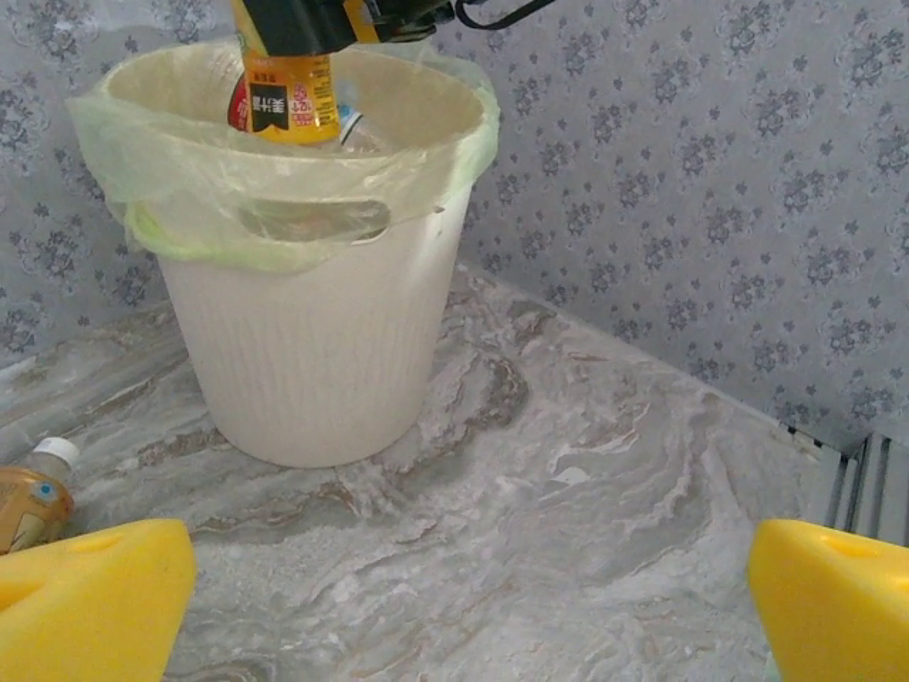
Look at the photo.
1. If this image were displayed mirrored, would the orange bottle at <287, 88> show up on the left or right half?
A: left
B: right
B
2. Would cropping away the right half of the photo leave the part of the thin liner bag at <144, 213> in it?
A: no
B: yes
B
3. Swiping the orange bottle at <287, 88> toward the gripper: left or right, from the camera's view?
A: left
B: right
B
